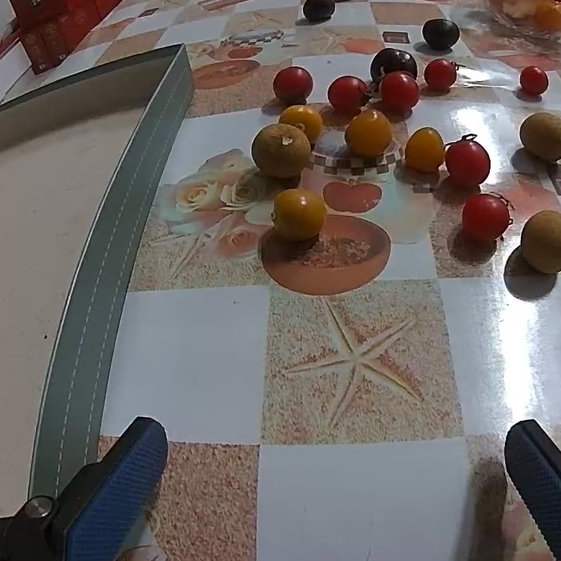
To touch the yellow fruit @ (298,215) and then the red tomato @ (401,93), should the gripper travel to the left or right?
right
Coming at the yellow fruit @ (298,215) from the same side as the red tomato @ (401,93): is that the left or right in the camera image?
right
